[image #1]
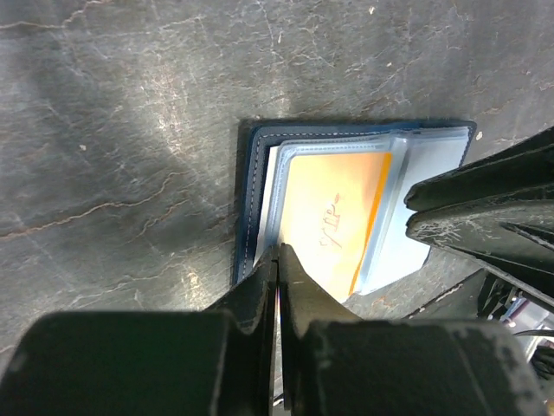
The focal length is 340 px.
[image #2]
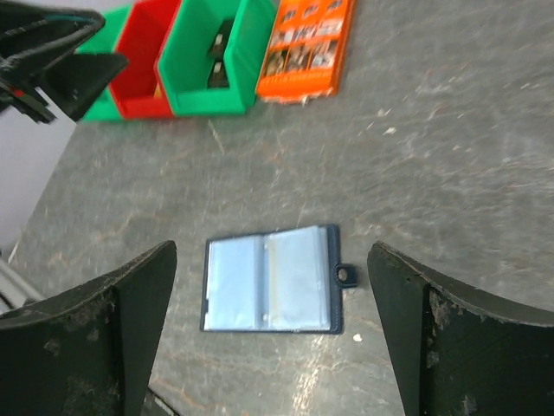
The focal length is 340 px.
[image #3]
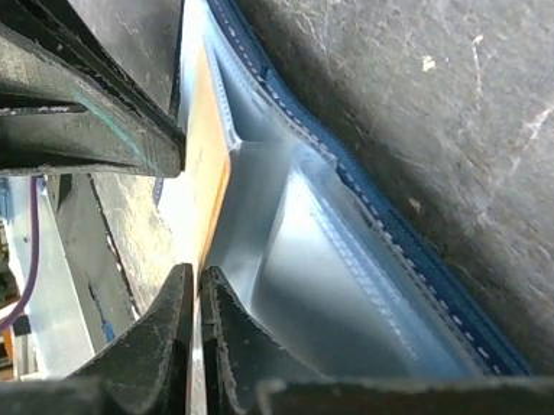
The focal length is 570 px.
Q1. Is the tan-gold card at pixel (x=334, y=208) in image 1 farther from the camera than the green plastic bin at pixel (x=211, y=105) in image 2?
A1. no

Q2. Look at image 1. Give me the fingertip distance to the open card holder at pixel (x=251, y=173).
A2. 39 millimeters

